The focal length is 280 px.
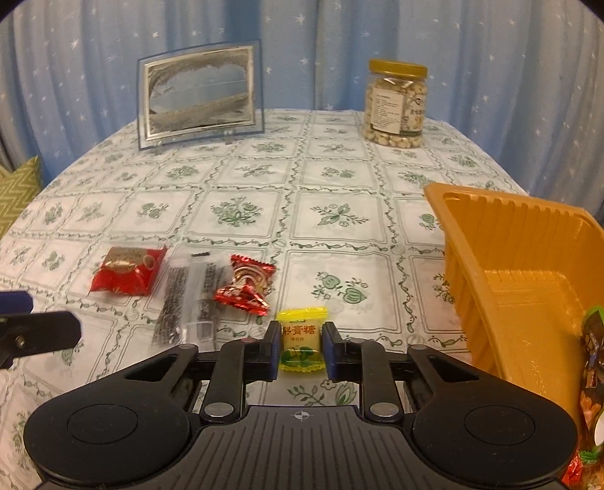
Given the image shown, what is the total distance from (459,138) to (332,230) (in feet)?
1.391

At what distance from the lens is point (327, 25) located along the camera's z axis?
0.467 meters

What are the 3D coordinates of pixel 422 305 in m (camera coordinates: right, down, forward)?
(0.087, 0.031, 0.188)

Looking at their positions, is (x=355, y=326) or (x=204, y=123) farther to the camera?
(x=204, y=123)

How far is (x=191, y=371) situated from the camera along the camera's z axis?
78 millimetres

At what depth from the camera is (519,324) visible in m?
0.168

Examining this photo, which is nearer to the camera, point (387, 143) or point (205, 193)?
point (205, 193)

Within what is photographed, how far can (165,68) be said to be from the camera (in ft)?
1.160

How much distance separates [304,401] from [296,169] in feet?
0.892

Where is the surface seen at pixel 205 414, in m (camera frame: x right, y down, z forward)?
(-0.022, 0.035, 0.054)

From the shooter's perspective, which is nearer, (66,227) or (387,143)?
(66,227)

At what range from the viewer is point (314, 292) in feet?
0.654

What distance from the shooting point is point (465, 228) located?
191mm

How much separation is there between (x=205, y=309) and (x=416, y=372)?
12.8 centimetres

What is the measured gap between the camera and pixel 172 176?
33.5 cm

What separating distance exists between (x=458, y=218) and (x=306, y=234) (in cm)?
12.8

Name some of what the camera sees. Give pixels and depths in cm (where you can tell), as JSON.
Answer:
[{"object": "green cushion", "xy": [16, 192]}, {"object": "red packet", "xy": [126, 270], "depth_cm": 18.3}, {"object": "small red candy", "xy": [245, 284], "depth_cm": 18.1}, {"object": "small yellow candy", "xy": [302, 339], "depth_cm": 13.7}, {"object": "orange tray", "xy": [502, 264], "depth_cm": 20.3}]

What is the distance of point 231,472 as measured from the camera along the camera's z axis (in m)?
0.038
